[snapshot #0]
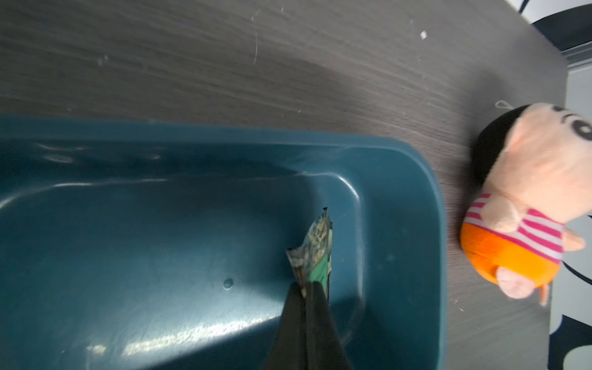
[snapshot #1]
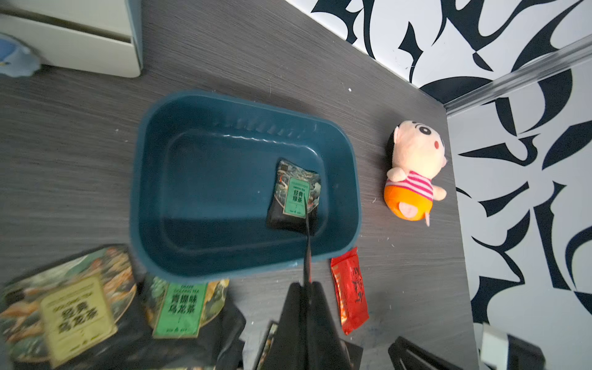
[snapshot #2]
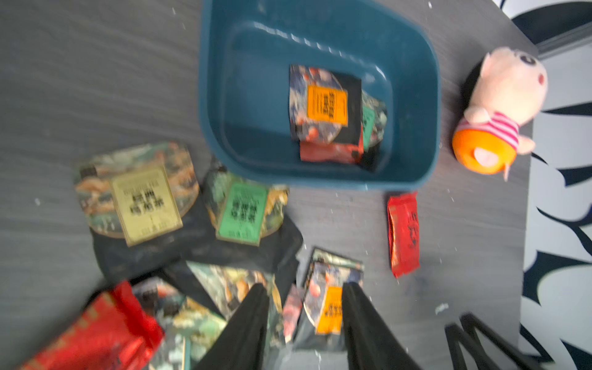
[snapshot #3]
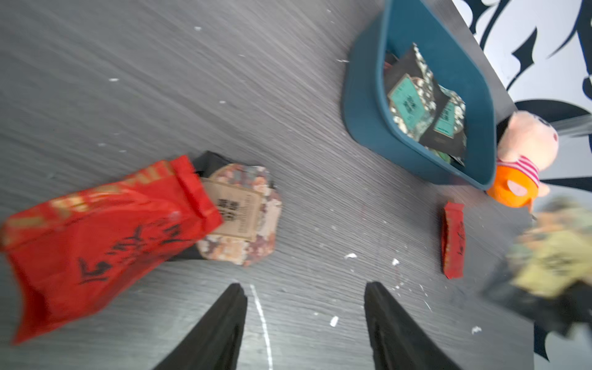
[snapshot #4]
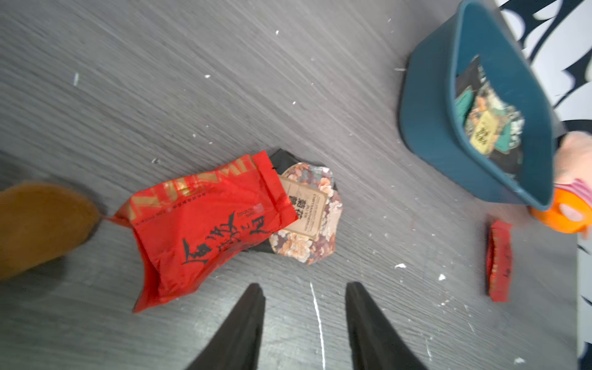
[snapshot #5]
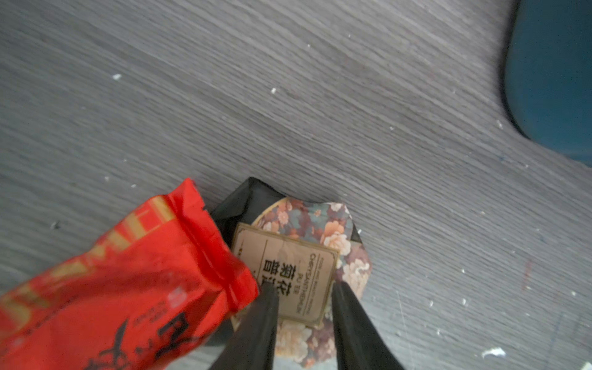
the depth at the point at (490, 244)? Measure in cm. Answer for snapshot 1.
55.0 centimeters
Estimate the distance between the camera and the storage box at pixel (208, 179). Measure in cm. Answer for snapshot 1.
24.7 centimeters
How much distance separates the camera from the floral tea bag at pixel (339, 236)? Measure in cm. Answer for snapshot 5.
9.6 centimeters
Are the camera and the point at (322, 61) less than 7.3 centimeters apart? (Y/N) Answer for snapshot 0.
N
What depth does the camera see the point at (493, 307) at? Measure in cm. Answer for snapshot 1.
52.5 centimeters
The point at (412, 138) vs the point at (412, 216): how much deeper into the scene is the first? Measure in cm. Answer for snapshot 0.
7.0 centimeters
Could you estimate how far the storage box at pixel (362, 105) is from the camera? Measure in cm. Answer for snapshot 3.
19.8 centimeters
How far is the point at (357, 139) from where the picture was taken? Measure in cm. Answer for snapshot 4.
20.9 centimeters
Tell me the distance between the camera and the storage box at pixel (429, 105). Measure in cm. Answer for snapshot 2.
24.1 centimeters
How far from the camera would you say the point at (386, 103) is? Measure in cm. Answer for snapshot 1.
48.9 centimeters
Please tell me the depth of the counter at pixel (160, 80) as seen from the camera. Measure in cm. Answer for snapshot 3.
15.3 centimeters
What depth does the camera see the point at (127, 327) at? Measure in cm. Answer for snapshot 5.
6.9 centimeters
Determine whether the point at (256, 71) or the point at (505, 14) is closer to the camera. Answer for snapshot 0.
the point at (256, 71)
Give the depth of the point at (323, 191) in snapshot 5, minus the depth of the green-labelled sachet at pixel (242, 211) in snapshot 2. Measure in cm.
-8.0 centimeters
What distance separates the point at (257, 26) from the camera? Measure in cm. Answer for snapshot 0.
13.9 centimeters
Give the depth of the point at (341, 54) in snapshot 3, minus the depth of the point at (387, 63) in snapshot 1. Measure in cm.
-27.9 centimeters
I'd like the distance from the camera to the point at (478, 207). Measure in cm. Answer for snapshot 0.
21.8 centimeters
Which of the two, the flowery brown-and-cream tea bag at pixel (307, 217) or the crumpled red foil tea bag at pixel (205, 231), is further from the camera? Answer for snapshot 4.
the flowery brown-and-cream tea bag
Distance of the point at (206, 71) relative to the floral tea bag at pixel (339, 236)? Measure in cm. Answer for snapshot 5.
9.5 centimeters
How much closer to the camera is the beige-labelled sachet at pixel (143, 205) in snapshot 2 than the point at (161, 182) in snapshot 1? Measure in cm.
6.0 centimeters
